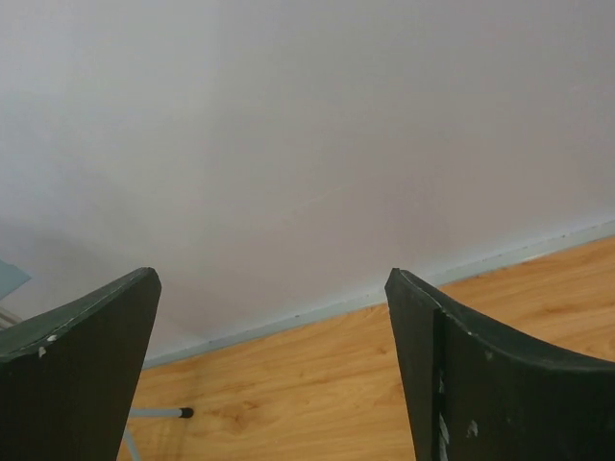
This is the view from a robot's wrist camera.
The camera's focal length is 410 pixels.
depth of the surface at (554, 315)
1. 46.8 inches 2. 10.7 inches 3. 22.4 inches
3.
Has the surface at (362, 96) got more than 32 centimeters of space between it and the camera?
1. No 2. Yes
2.
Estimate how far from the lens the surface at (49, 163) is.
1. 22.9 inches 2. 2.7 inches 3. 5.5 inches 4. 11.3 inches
1.
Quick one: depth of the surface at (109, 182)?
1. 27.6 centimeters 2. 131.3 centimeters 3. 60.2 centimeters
3.
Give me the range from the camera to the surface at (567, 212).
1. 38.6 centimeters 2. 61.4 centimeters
2.
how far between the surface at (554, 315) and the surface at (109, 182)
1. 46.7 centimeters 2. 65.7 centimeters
2.
